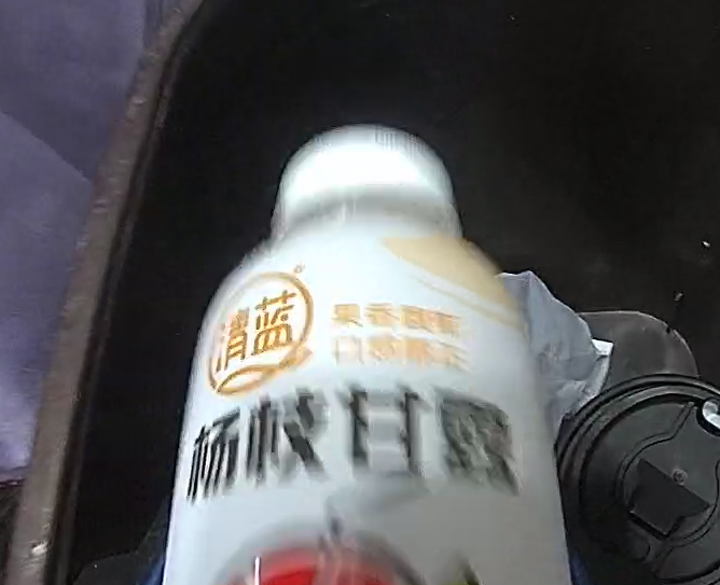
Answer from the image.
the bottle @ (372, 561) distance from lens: 7 centimetres
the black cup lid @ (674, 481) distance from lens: 19 centimetres
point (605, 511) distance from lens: 20 centimetres
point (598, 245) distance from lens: 33 centimetres
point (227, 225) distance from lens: 20 centimetres
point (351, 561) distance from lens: 7 centimetres
